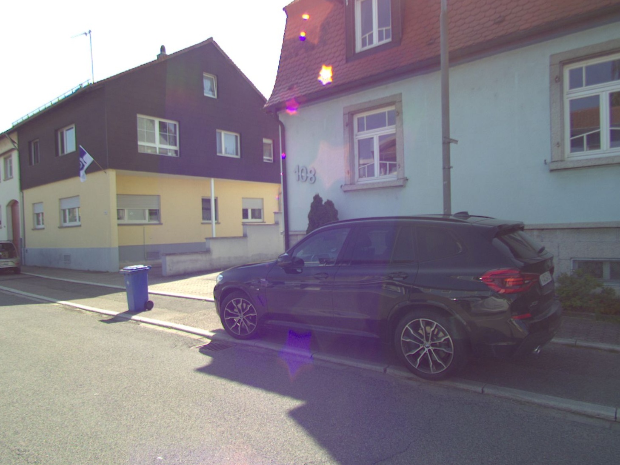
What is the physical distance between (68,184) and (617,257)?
19730mm

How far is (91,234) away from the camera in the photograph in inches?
687

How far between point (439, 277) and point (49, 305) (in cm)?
963

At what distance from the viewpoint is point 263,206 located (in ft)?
78.8

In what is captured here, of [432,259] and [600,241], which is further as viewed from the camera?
[600,241]

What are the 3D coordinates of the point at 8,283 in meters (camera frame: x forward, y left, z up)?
(14.91, 11.35, -1.85)

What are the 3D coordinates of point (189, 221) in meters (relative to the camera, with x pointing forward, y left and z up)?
(20.76, 6.05, 0.51)

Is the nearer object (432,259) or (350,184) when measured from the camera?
(432,259)

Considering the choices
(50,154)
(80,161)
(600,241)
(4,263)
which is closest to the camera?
(600,241)

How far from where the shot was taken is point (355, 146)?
10.1 metres

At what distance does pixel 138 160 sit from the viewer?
17446 millimetres

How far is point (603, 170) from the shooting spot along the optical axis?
739 cm

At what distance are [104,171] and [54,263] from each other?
641 cm

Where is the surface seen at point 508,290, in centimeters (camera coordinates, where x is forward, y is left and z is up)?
(409, -179, -52)

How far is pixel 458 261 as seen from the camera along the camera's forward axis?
14.2 ft

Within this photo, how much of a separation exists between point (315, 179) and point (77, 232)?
13.0m

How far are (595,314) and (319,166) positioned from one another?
612cm

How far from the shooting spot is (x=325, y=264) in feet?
19.3

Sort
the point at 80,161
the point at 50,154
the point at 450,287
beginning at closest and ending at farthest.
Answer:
the point at 450,287, the point at 80,161, the point at 50,154

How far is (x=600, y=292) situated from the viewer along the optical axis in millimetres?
7018

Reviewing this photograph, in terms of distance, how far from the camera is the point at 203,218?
2171 centimetres

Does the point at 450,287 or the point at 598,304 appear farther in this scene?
the point at 598,304

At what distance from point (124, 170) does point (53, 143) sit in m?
5.42
